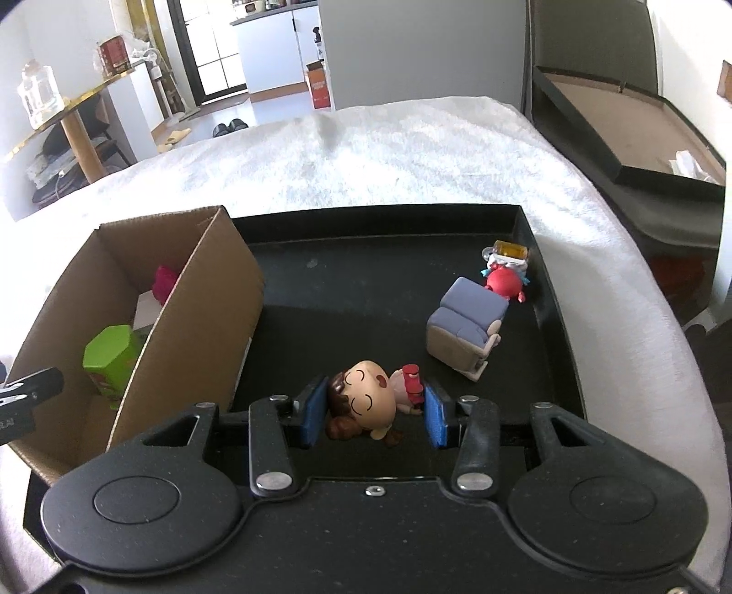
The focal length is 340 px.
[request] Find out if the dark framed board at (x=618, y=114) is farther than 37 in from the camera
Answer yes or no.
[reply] No.
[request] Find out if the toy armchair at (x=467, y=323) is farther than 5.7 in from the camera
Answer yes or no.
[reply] Yes.
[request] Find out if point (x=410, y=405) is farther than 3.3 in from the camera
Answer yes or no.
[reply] Yes.
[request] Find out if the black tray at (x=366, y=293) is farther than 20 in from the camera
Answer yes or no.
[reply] No.
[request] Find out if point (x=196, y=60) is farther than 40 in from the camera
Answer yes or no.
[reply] Yes.
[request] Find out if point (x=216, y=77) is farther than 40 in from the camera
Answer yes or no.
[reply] Yes.
